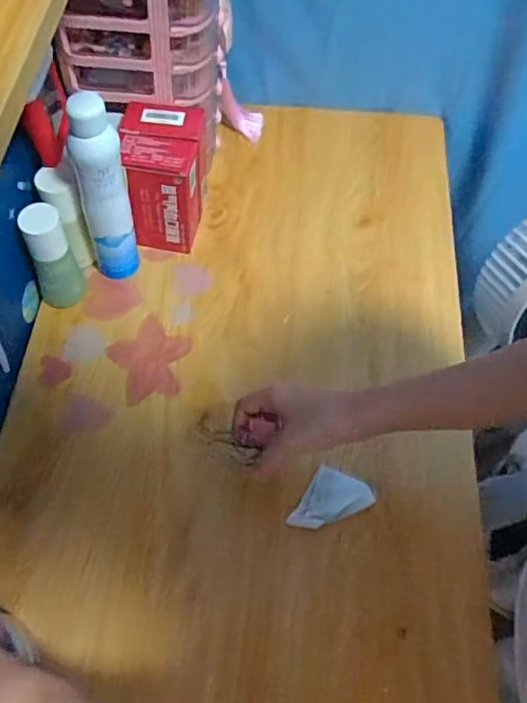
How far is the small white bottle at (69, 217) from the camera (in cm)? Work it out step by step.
Edges: (38, 170), (93, 264)
Actual size ≈ 13.0 cm
Apparent size = √((93 - 38)² + (264 - 170)²) = 109 px
Focal length ≈ 570 px
Depth = focal length × actual size / apparent size = 570 × 13.0 / 109 = 68.0 cm
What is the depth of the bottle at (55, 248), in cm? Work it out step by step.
Edges: (34, 202), (70, 307)
Actual size ≈ 12.9 cm
Apparent size = √((70 - 34)² + (307 - 202)²) = 111 px
Depth = focal length × actual size / apparent size = 570 × 12.9 / 111 = 66.2 cm
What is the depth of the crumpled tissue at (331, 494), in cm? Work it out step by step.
Edges: (346, 473), (310, 530)
Actual size ≈ 6.7 cm
Apparent size = √((346 - 310)² + (530 - 473)²) = 67 px
Depth = focal length × actual size / apparent size = 570 × 6.7 / 67 = 57.0 cm
